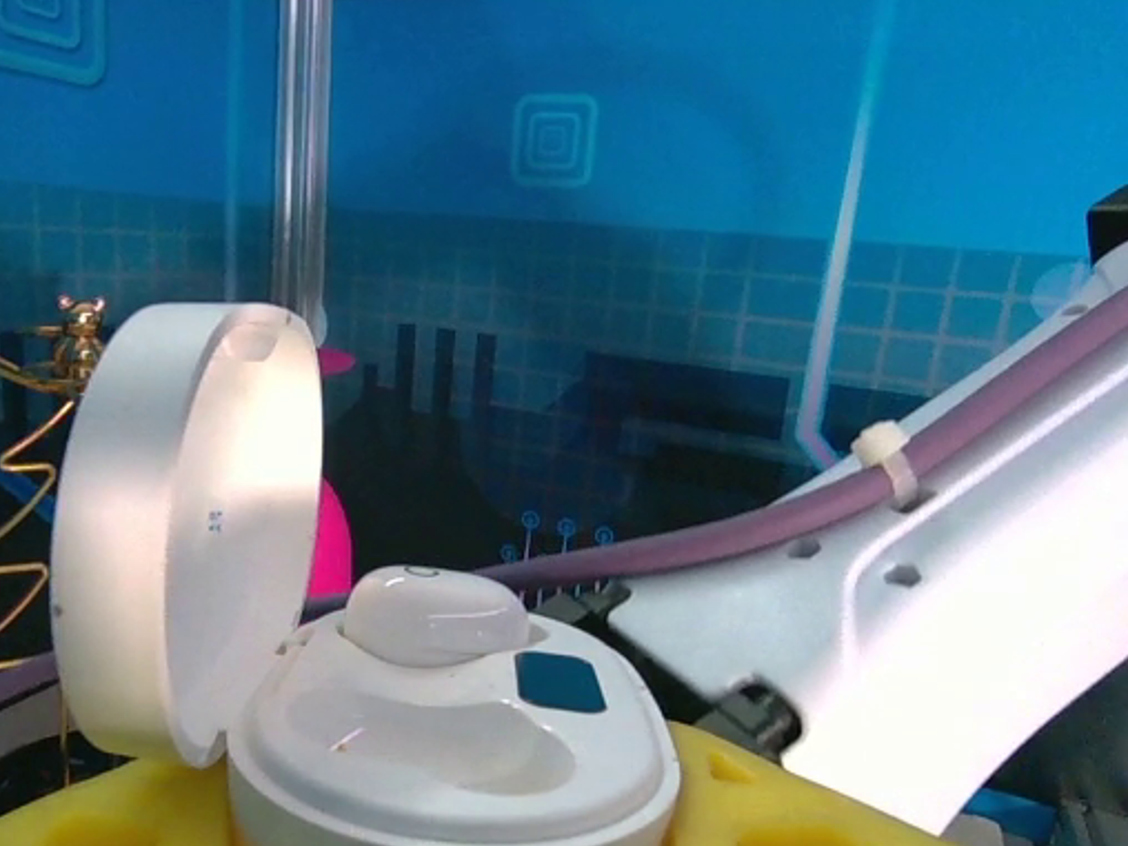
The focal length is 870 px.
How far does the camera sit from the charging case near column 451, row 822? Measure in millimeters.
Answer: 61 mm.
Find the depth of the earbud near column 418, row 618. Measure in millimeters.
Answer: 85 mm.
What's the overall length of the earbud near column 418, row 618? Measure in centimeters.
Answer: 1.9 cm.
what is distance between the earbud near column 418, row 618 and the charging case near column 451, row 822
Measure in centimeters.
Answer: 2.6 cm.
